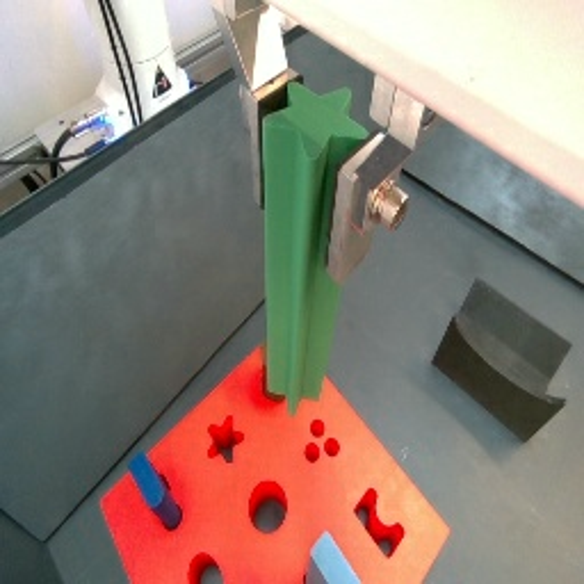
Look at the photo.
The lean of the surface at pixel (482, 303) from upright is 40°.
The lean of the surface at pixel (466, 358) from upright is 1°.
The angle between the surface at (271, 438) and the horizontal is 1°.
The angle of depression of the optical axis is 51°.
